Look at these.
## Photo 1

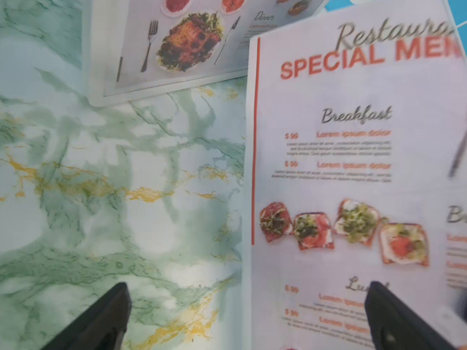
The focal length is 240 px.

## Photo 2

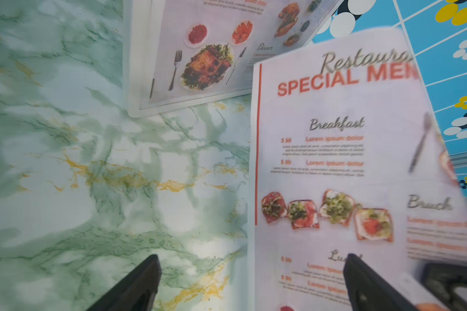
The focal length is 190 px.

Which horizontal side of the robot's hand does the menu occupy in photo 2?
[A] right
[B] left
A

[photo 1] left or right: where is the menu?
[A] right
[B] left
A

